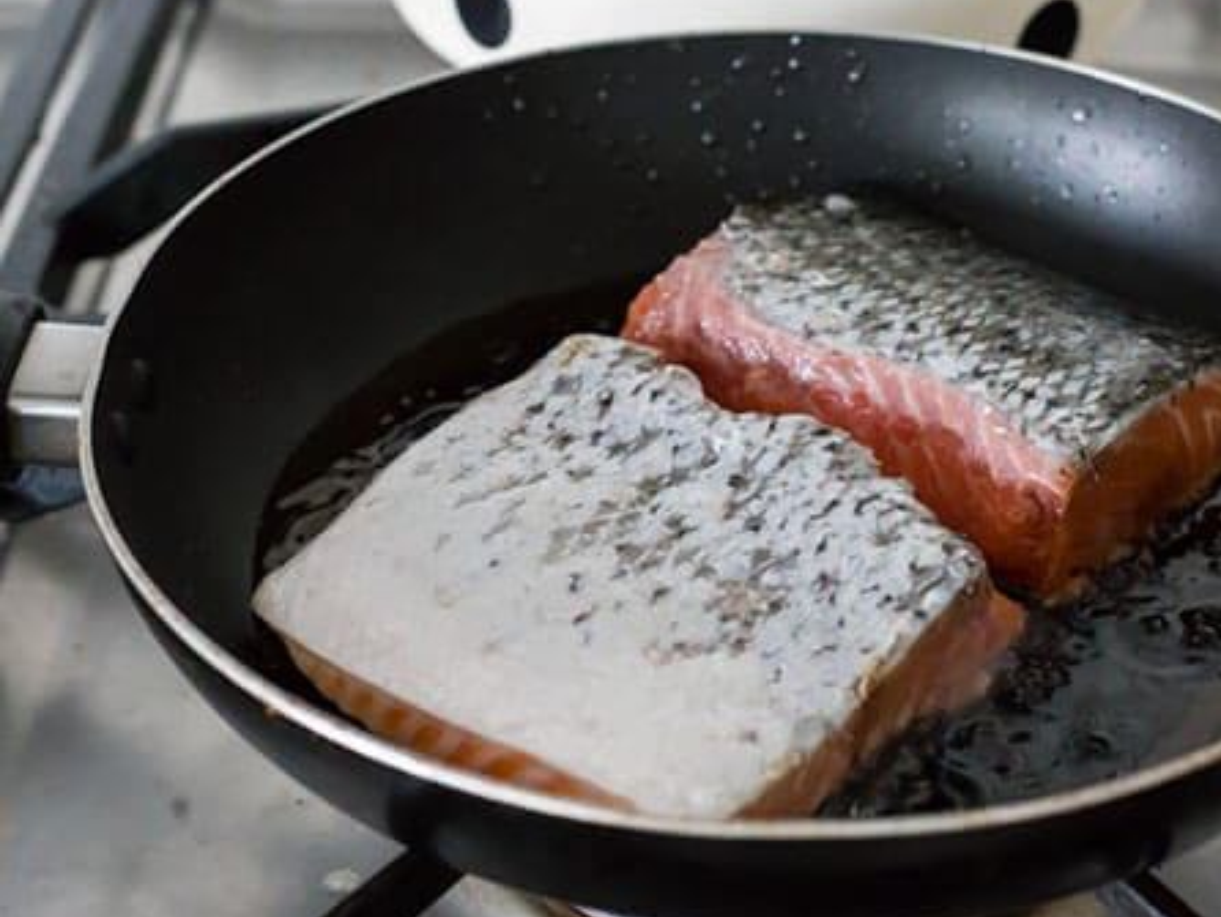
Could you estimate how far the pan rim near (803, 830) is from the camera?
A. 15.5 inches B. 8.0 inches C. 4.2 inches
A
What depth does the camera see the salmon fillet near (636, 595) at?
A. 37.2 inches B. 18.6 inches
B
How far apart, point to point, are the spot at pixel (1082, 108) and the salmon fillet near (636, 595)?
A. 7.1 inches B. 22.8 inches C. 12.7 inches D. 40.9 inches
A
